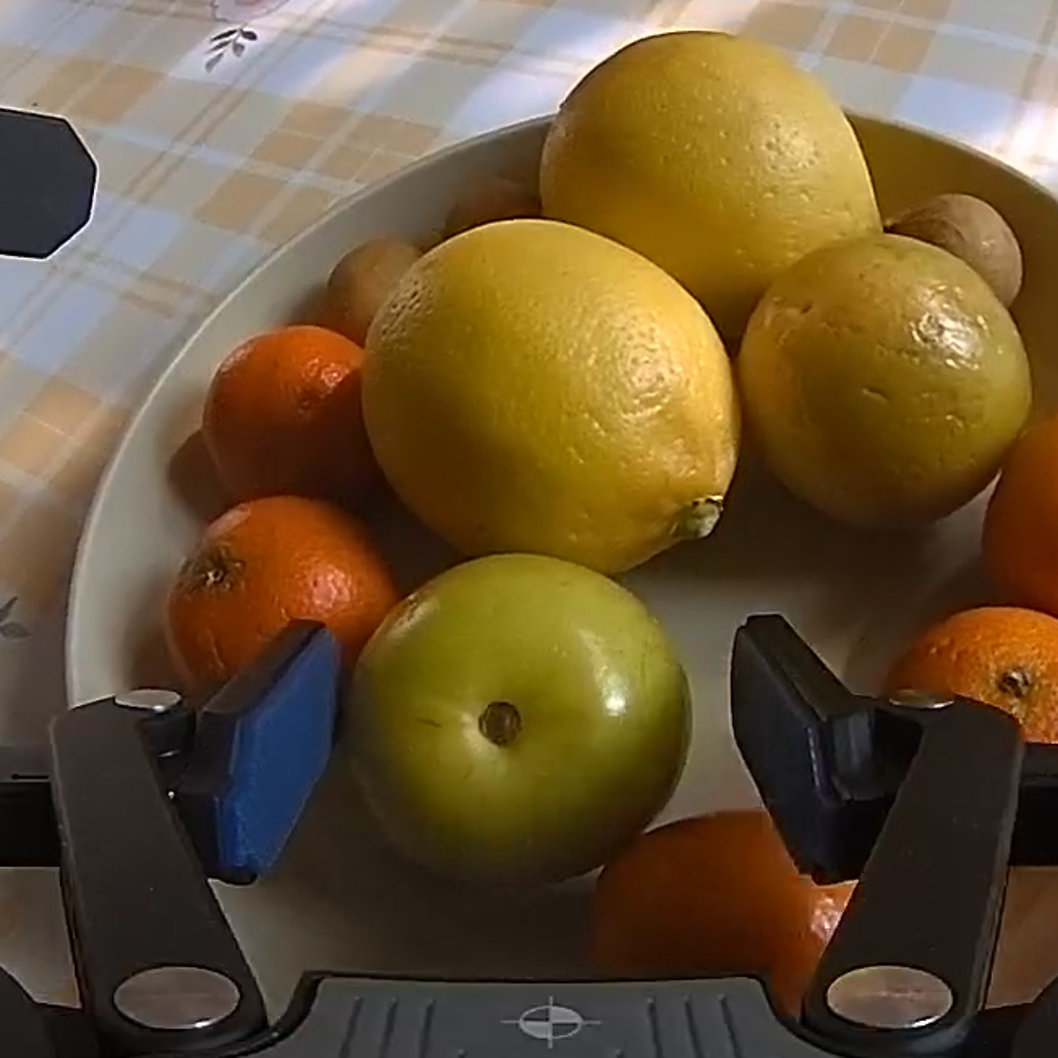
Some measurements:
compared to the yellow-green round fruit seen at <883, 371>, the smooth round green-yellow apple is more to the left in this shot.
The position of the yellow fruit seen at <551, 392>, relative to the smooth round green-yellow apple seen at <514, 738> in the camera's left/right, up/down and forward/back directions, is 5 millimetres to the right, 37 millimetres up and 43 millimetres forward.
Vertical direction in the photo, the smooth round green-yellow apple to the yellow-green round fruit seen at <883, 371>: up.
